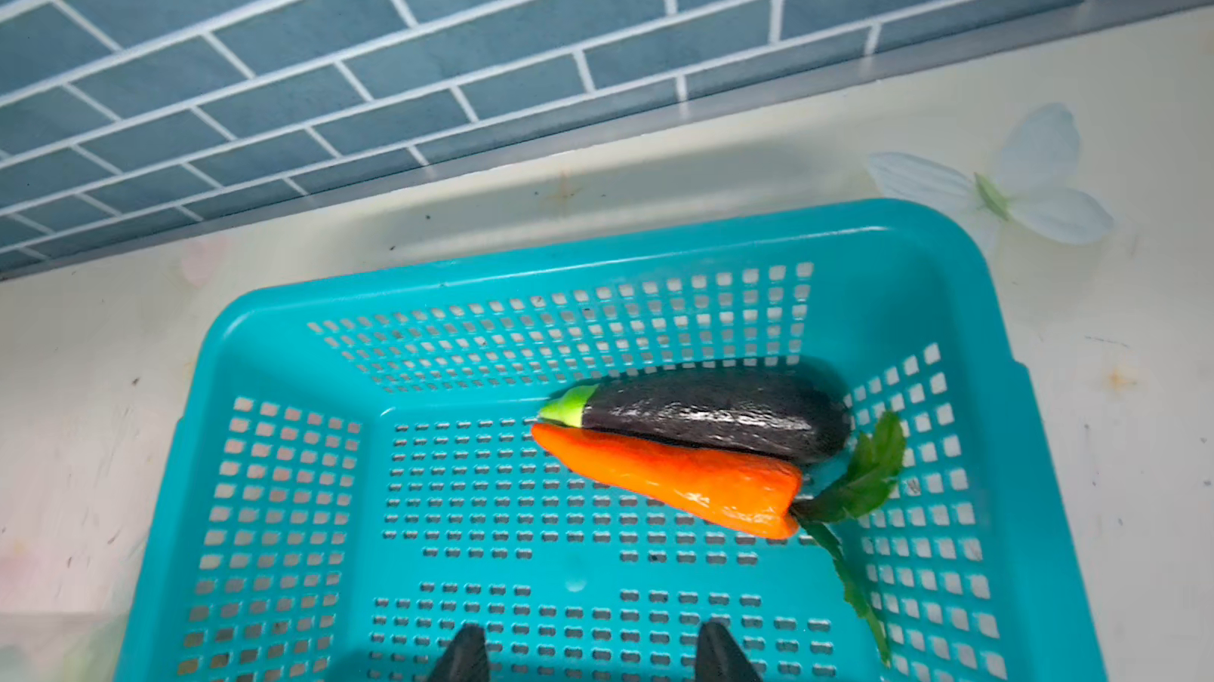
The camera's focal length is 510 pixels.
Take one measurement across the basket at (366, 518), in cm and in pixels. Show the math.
Real size ≈ 36.2 cm
Edges: (160, 495), (1058, 495)
Size in the image = 1058 - 160 = 898 px
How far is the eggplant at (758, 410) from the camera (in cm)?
25.4
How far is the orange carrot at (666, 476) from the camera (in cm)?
26.0
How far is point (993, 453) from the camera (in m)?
0.16
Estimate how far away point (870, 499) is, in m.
0.21
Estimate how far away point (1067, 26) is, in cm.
30.6
